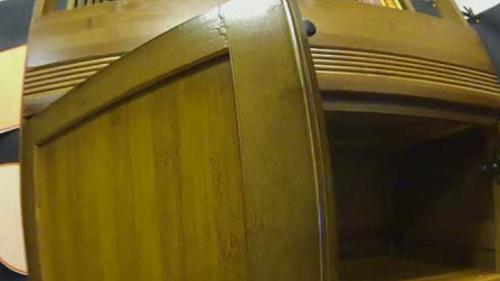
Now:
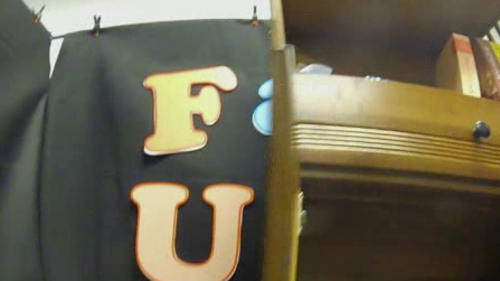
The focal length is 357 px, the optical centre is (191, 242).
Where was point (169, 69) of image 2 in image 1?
[9, 45]
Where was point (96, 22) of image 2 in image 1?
out of view
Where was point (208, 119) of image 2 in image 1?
hidden
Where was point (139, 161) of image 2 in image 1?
out of view
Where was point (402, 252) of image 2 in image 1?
hidden
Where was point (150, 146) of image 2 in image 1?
out of view
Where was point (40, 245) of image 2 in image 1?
out of view
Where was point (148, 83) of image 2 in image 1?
out of view
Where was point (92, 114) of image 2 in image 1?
out of view
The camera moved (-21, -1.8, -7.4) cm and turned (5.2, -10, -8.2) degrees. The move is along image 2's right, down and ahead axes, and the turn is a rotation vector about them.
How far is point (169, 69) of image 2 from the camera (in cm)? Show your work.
In image 1: (9, 45)
Lens distortion: too large to triangulate
Depth by eye ≈ 96.6 cm
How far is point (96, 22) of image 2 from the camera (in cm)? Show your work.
In image 1: out of view, so can't triangulate
Depth by eye ≈ 102.3 cm
